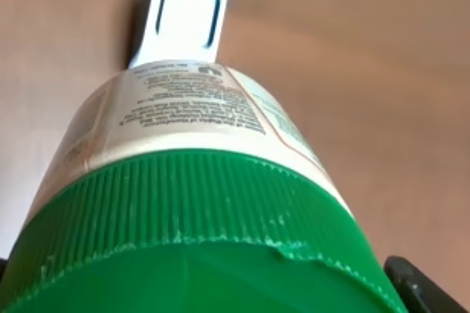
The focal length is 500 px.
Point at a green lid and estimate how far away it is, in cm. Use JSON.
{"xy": [196, 277], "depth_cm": 6.2}
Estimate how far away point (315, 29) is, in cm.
73.4
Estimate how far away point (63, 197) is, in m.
0.079
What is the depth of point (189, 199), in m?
0.068
